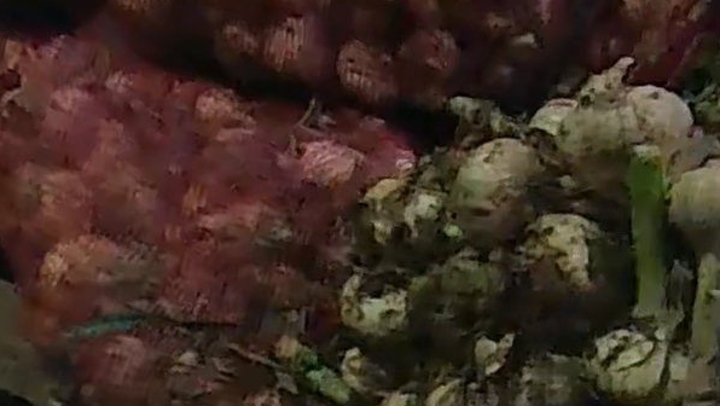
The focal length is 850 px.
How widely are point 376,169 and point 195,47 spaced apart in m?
0.220

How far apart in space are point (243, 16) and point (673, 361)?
47.2 cm

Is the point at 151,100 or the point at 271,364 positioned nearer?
the point at 271,364

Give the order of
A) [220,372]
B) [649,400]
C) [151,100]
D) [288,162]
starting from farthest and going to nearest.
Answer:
[151,100]
[288,162]
[220,372]
[649,400]

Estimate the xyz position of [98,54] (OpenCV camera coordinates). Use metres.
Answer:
(-0.228, -0.133, 0.799)

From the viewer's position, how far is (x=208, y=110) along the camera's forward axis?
73.3cm

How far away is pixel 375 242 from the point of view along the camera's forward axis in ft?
1.923

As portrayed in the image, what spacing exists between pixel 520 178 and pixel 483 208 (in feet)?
0.077

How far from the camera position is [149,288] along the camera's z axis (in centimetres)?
61.8

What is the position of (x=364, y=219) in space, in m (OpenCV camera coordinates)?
(0.005, 0.011, 0.593)

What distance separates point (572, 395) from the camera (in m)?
0.387

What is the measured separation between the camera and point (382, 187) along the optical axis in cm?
59.2

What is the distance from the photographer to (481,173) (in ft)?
1.345

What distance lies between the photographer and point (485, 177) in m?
0.410

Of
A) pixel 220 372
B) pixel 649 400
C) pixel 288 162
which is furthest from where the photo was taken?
pixel 288 162

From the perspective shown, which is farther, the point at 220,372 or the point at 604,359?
the point at 220,372

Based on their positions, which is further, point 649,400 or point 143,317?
point 143,317

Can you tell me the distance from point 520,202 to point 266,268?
0.841 feet

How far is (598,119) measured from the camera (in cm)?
37.2

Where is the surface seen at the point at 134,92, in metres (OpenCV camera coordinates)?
(-0.193, -0.097, 0.780)

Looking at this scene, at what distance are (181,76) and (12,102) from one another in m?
0.147

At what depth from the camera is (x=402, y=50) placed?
65.4cm

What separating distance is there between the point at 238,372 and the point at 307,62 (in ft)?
0.840
